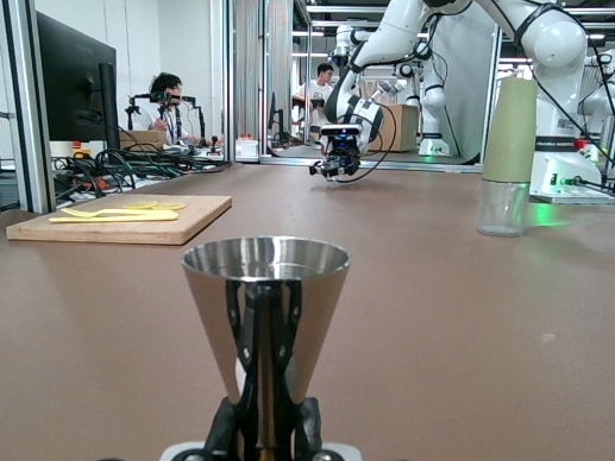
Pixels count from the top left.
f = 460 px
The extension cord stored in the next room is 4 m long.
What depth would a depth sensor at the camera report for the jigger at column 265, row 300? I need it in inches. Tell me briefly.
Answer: Looks like 4.3 inches.
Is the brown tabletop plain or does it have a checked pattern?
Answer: Plain brown
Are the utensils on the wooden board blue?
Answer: No, they are yellow
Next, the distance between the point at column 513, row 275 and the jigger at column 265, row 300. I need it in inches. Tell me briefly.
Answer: Straight line: 18.6 inches.
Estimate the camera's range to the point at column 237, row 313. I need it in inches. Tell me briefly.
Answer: Approximately 4.3 inches.
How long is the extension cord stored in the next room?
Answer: The extension cord is 4 m long.
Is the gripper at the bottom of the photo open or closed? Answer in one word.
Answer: Closed
